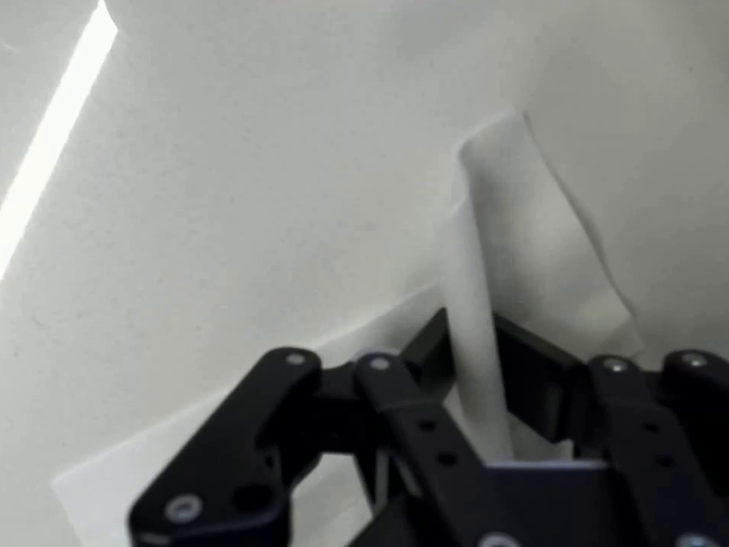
<question>For this image, is the counter located at (231, 198) less than 3.1 in away from the camera? True or false?</question>
<answer>false</answer>
<question>I'm wondering how far the counter located at (231, 198) is from the tissue paper located at (540, 243). I need it in inches. Reply in plain English.</question>
<answer>Somewhere around 3.6 in.</answer>
<question>I'd like to know which is nearer the camera: the spot at pixel (231, 244) or the spot at pixel (578, 411). Reply in plain English.</question>
<answer>That would be the spot at pixel (578, 411).</answer>
<question>Find the distance between the tissue paper located at (540, 243) and the camera. I need it in inches. Reply in plain English.</question>
<answer>6.4 in, roughly.</answer>
